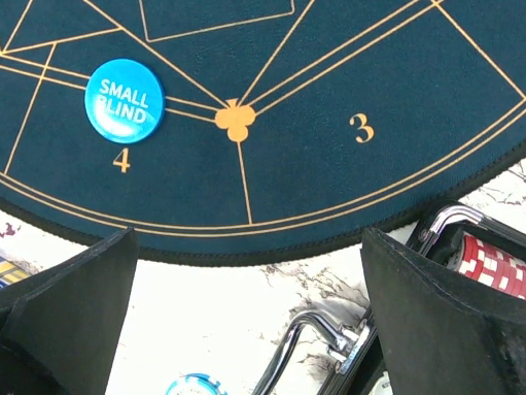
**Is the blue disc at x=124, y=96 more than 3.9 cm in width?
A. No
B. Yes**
B. Yes

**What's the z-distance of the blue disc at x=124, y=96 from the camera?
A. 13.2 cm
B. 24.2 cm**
B. 24.2 cm

